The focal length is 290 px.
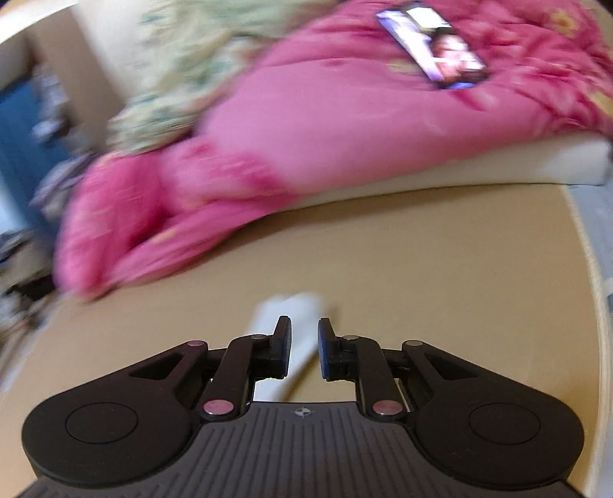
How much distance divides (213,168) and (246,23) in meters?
0.337

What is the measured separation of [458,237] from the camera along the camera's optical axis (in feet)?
0.851

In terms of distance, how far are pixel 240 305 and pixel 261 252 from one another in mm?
101

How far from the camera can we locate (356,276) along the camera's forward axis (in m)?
0.288

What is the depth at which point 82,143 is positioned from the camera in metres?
1.722

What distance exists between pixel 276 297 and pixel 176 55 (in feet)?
1.837

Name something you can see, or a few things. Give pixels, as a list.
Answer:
- crumpled pink quilt [325,126]
- white cuff [285,310]
- phone [432,46]

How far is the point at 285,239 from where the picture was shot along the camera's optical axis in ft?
1.353

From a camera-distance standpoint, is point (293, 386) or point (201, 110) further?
point (201, 110)

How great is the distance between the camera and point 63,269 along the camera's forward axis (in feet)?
2.305

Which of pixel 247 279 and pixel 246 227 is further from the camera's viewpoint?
pixel 246 227

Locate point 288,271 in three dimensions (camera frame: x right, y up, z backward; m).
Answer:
(-0.020, -0.018, -0.353)

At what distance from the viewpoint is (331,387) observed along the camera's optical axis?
203mm

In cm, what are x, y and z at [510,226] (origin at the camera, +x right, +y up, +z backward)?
(20.8, 3.1, -23.4)

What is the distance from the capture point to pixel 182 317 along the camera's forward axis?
1.278 ft

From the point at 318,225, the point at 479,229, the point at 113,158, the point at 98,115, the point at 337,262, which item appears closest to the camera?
the point at 479,229

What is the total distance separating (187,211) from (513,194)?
536mm

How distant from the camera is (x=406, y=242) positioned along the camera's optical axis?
0.957 feet
